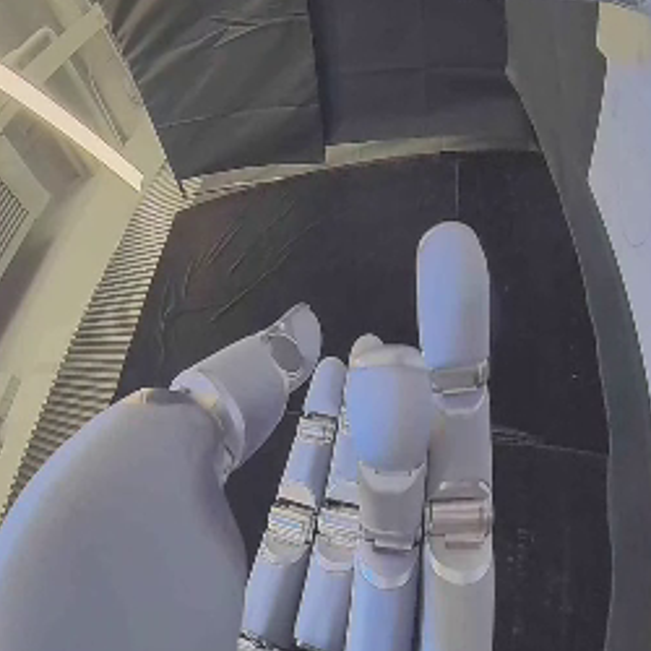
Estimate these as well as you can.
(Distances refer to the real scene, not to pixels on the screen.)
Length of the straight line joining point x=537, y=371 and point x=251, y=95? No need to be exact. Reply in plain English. About 1.02 meters apart.
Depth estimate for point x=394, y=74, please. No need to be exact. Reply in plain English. Looks like 1.04 meters.
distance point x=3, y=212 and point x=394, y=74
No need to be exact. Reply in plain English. Best guess: 1.65 meters.
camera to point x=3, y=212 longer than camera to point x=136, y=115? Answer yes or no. no
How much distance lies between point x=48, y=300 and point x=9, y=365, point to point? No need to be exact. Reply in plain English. approx 0.29 meters
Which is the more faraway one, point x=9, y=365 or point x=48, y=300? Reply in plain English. Looks like point x=48, y=300.
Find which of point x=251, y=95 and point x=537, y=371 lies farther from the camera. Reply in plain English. Point x=251, y=95 is farther.
